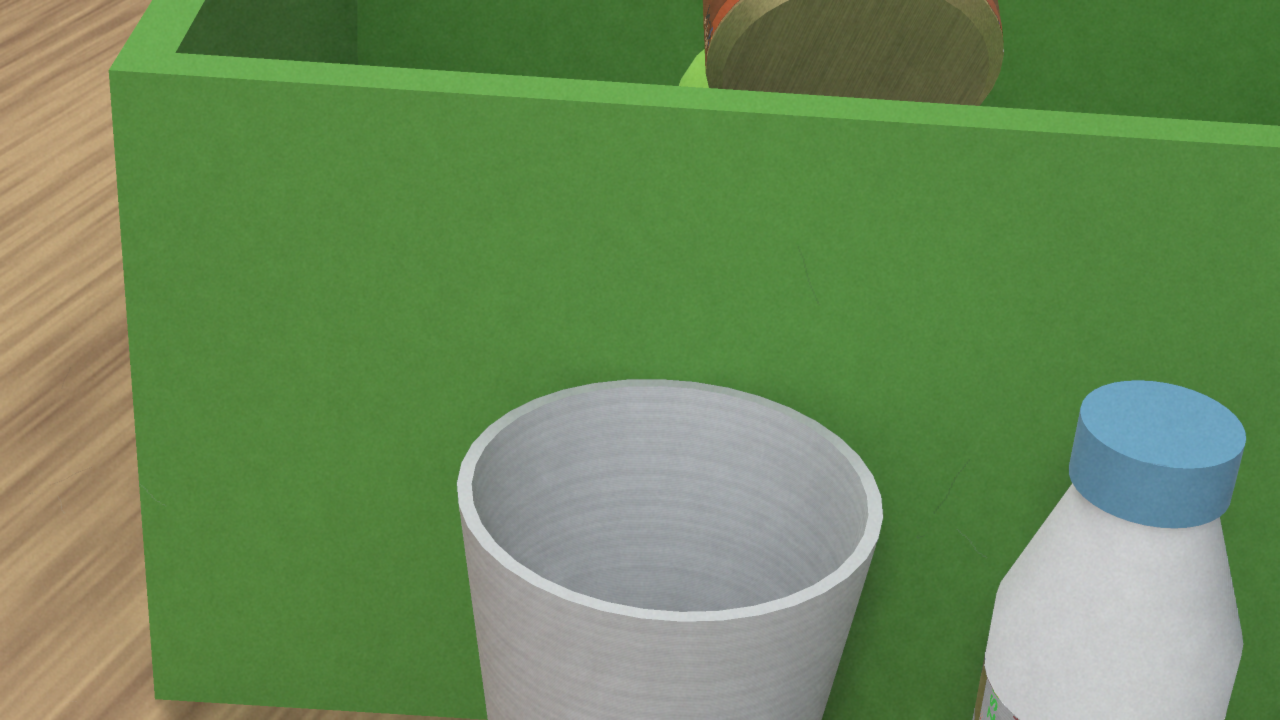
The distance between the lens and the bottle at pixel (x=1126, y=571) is 37.9 centimeters.
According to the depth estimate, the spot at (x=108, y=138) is 79.8 centimeters from the camera.
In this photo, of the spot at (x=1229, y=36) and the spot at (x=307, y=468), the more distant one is the spot at (x=1229, y=36).
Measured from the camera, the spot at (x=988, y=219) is 44.7 centimeters away.
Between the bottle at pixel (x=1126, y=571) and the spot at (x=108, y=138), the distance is 52.7 centimeters.
